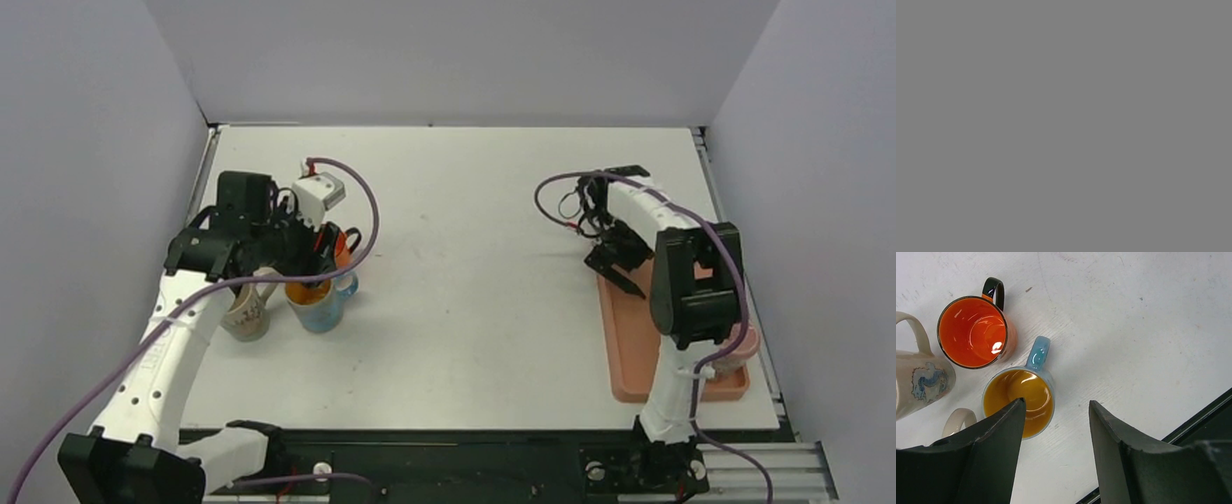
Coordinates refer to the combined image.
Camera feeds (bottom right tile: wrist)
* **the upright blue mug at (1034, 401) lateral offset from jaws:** 2 inches left
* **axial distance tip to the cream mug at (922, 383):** 3 inches
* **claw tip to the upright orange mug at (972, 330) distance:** 9 inches
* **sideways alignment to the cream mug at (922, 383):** 6 inches left
